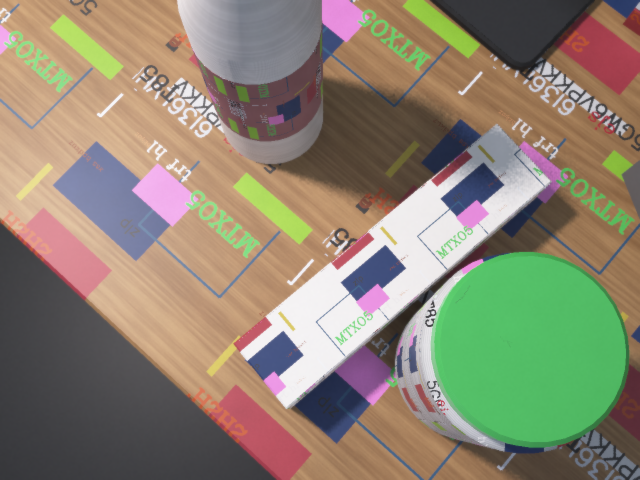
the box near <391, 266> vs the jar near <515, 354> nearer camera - The jar.
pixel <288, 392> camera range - 39.0 centimeters.
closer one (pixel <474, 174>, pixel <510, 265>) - Pixel <510, 265>.
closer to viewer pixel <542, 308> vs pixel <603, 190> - Pixel <542, 308>.
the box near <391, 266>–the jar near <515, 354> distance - 12.2 centimeters.
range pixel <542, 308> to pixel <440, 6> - 24.2 centimeters.
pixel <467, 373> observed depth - 28.8 centimeters.
